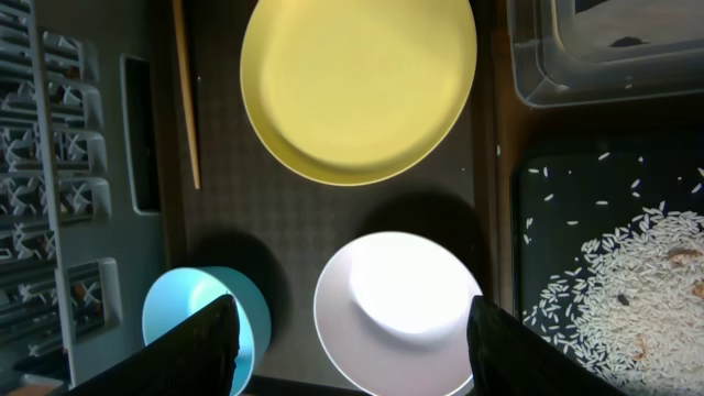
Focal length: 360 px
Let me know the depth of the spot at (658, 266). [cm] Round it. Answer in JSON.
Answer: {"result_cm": 23}
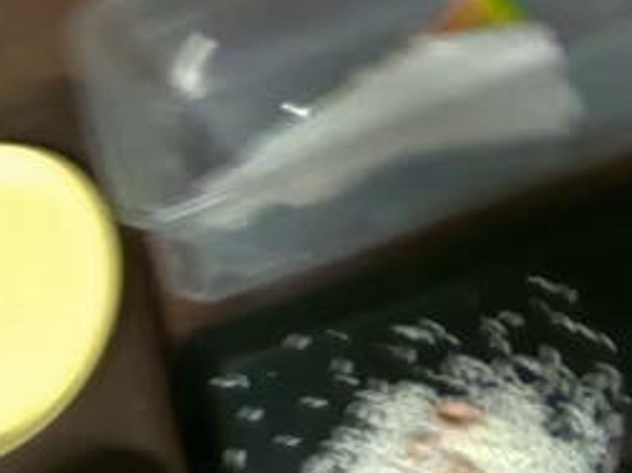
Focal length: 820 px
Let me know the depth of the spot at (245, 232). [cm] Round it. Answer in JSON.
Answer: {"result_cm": 43}
